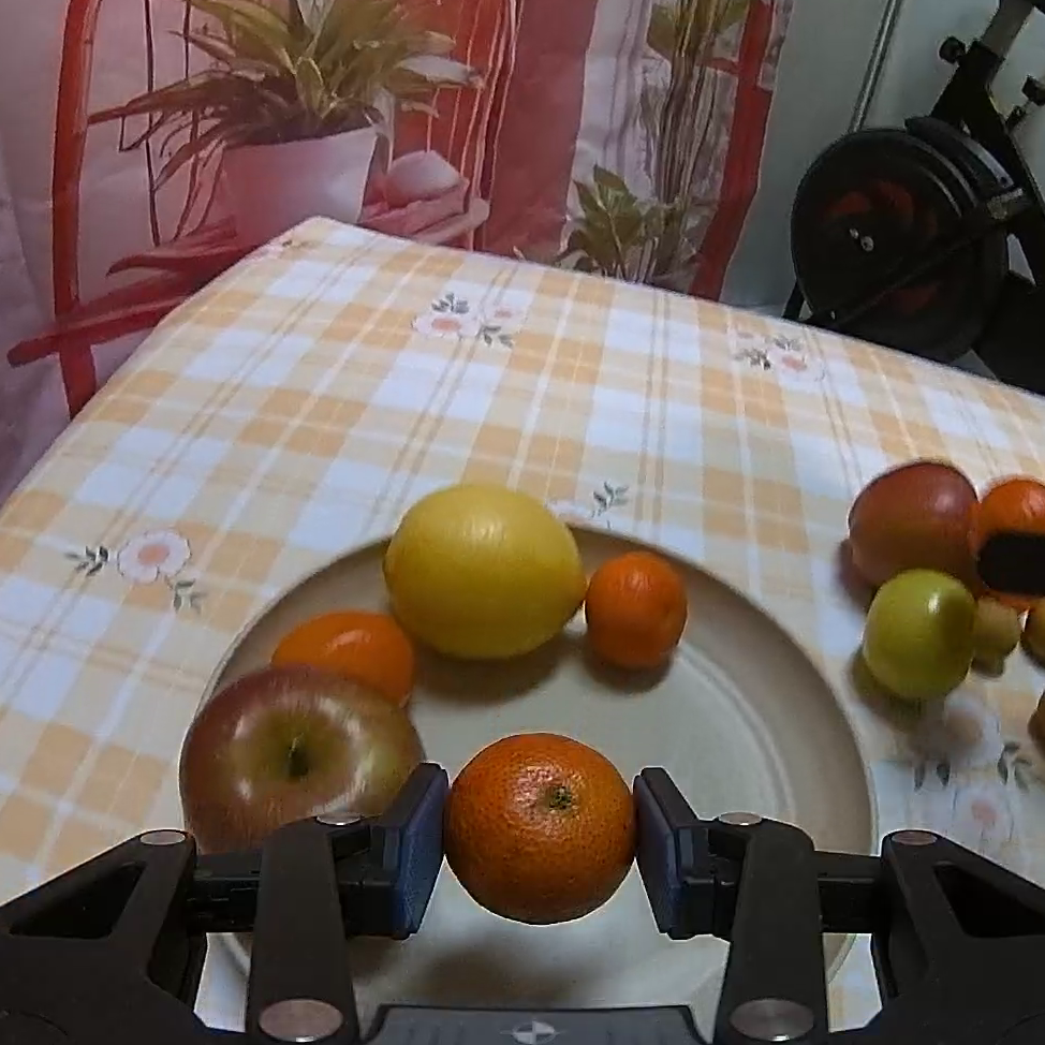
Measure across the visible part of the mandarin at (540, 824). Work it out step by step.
True span ≈ 3.5 cm
Edges: (540, 733), (540, 925)
Span in the image = 925 − 733 = 192 px
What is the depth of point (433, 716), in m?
0.247
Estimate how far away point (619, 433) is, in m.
0.379
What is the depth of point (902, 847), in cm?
9.2
